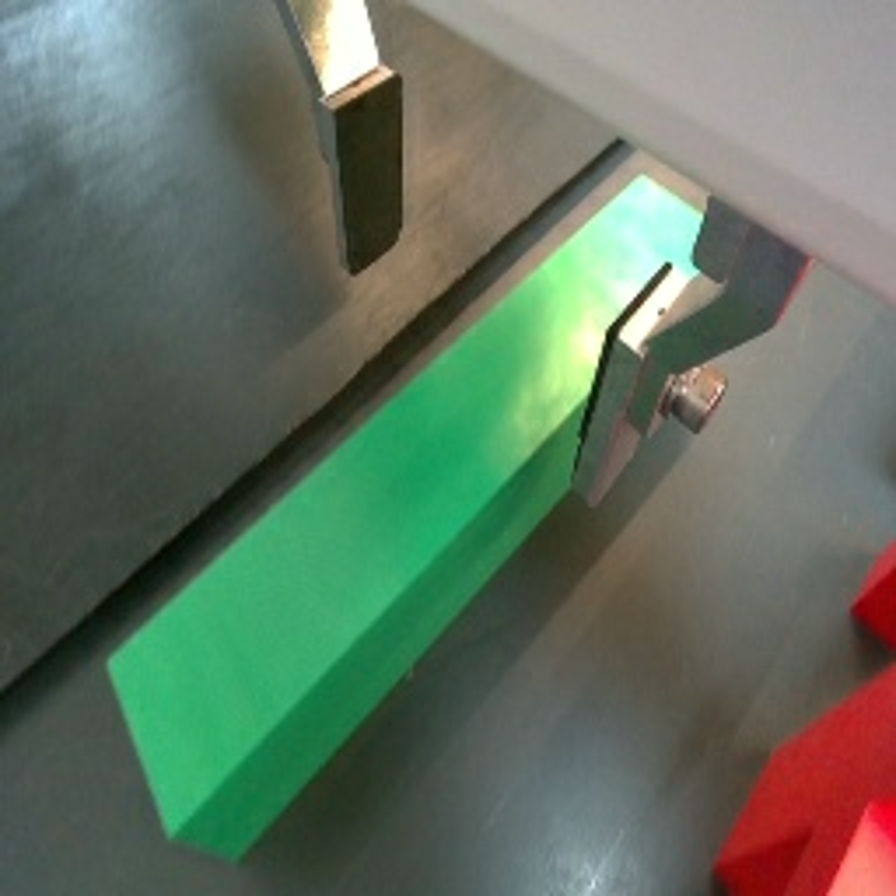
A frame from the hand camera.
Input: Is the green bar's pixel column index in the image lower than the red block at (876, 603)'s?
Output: Yes.
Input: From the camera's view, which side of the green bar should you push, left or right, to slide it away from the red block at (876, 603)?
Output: Right.
